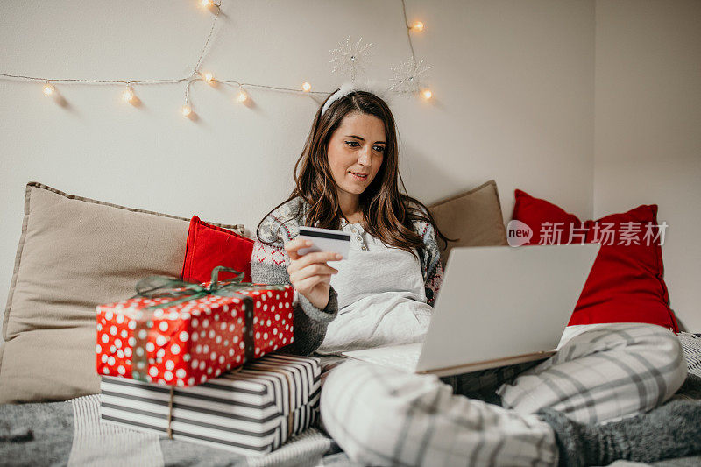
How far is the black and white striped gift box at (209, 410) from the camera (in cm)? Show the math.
Edge pixels: (102, 419), (320, 392)
True size ≈ 37.1 cm
Size in pixels = √((320 − 102)² + (419 − 392)²) = 220 px
Focal length ≈ 470 px
Depth = focal length × true size ÷ size in pixels = 470 × 37.1 ÷ 220 = 79.3 cm
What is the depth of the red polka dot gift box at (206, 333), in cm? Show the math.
Edge pixels: (95, 342), (293, 313)
True size ≈ 33.0 cm
Size in pixels = √((293 − 95)² + (342 − 313)²) = 200 px
Depth = focal length × true size ÷ size in pixels = 470 × 33.0 ÷ 200 = 77.5 cm
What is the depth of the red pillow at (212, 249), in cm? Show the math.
Edge pixels: (185, 247), (253, 247)
True size ≈ 16.9 cm
Size in pixels = 253 − 185 = 68 px
Depth = focal length × true size ÷ size in pixels = 470 × 16.9 ÷ 68 = 116.8 cm
